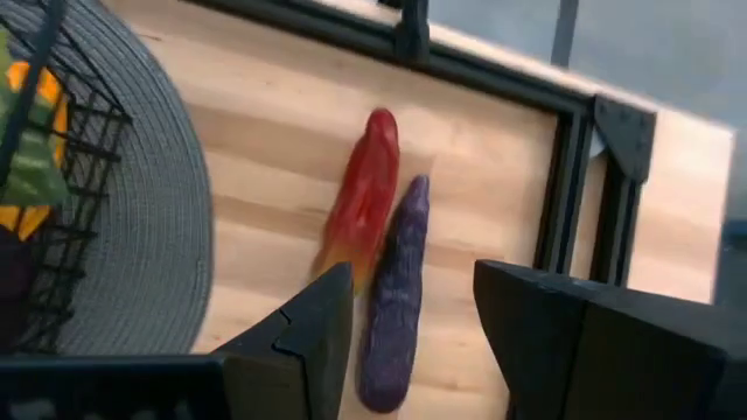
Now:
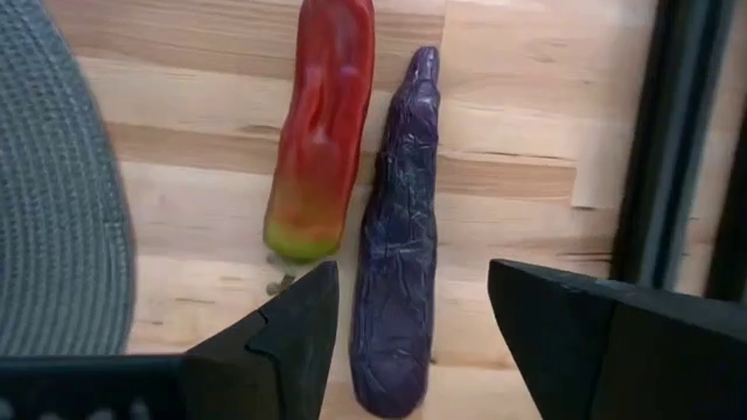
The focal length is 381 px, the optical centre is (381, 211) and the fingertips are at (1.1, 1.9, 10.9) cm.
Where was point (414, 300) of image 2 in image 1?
[407, 329]
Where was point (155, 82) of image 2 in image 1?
[251, 173]
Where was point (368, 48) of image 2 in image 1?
[394, 173]
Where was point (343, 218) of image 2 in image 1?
[367, 273]
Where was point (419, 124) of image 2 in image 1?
[417, 221]
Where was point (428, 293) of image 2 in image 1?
[415, 327]
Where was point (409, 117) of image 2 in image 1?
[411, 216]
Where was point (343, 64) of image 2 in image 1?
[380, 181]
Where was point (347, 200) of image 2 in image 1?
[371, 262]
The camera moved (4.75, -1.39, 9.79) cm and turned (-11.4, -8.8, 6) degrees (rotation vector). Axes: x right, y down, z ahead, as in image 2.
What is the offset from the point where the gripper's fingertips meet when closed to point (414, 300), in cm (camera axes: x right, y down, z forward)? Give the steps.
Match in image 1: (407, 329)
Lens distortion: small
Without the rotation = (407, 329) rotated by (11.4, 8.8, -6) degrees = (473, 245)
Parallax in x = 473 - 414 = 59 px
Pixels from centre = 473 - 381 = 92 px
Depth = (focal length * move right - pixels from centre * move ahead) / parallax = (381 * 4.75 - 92 * 9.79) / 59 = (1809.75 - 900.68) / 59 = 909.07 / 59 = 15.4 cm
Right of the camera = (x - centre x) * depth / focal length = (414 - 381) * 15.4 / 381 = 1.3 cm
Down from the camera = (y - centre y) * depth / focal length = (300 - 211) * 15.4 / 381 = 3.6 cm
From the fingertips = (right, down, depth) - fingertips = (1.3, 3.6, 15.4) - (1.1, 1.9, 10.9) = (0.2, 1.7, 4.5) cm
Between the fingers? no
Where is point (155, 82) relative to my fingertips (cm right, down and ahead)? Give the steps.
Match in image 1: (251, 173)
Lens distortion: small
Without the rotation = (251, 173) rotated by (11.4, 8.8, -6) degrees = (303, 108)
Parallax in x = 303 - 155 = 148 px
Pixels from centre = 303 - 381 = -78 px
Depth = (focal length * move right - pixels from centre * move ahead) / parallax = (381 * 4.75 - (-78) * 9.79) / 148 = (1809.75 - (-763.62)) / 148 = 2573.37 / 148 = 17.4 cm
Right of the camera = (x - centre x) * depth / focal length = (155 - 381) * 17.4 / 381 = -10.3 cm
Down from the camera = (y - centre y) * depth / focal length = (82 - 211) * 17.4 / 381 = -5.9 cm
From the fingertips = (right, down, depth) - fingertips = (-10.3, -5.9, 17.4) - (1.1, 1.9, 10.9) = (-11.4, -7.8, 6.5) cm
Between the fingers? no
